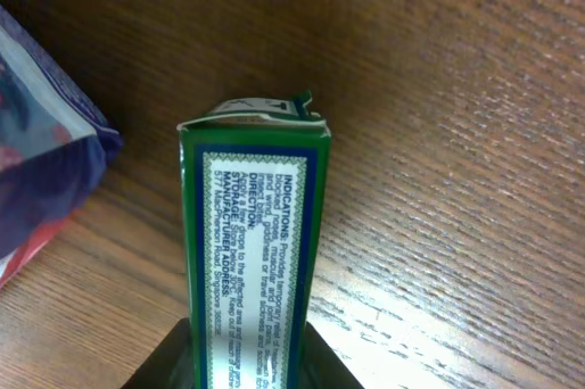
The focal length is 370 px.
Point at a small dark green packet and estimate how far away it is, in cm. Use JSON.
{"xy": [255, 146], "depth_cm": 6.0}
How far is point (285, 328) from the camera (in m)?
0.072
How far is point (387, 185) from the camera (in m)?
0.095
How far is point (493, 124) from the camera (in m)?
0.086
